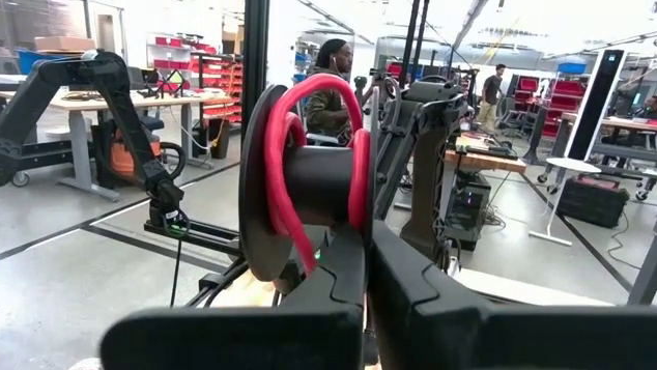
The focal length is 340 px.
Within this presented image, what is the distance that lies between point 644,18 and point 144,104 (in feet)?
18.55

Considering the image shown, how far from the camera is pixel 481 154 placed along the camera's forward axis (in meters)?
2.02

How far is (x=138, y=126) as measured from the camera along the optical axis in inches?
26.01

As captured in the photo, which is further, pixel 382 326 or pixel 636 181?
pixel 636 181

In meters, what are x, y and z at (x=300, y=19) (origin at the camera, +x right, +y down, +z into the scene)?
(-0.403, -2.342, 4.702)

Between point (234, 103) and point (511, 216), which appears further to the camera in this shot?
point (234, 103)

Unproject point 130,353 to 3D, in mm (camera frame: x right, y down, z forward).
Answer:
(-21, 18, 35)

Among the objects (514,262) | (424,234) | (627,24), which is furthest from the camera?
(627,24)

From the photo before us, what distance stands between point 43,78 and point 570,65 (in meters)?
5.53

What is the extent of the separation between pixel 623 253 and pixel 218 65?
489.0 cm

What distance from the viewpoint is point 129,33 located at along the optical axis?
14.544 ft

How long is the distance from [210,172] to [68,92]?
4.551 feet

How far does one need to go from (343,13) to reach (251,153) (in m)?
5.10

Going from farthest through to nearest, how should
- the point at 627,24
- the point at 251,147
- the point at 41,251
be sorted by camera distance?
the point at 627,24, the point at 41,251, the point at 251,147

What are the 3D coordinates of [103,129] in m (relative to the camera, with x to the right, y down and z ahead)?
(-1.929, -0.479, 2.840)

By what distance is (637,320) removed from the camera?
3.5 centimetres

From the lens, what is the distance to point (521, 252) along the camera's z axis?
265.9cm

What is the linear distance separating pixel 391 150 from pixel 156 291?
1.80 m

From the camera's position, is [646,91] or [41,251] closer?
[41,251]

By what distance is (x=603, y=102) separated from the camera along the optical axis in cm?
254.9

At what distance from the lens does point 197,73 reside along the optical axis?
14.356 feet

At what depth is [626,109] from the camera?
440.3 centimetres

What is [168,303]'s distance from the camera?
169.6 cm
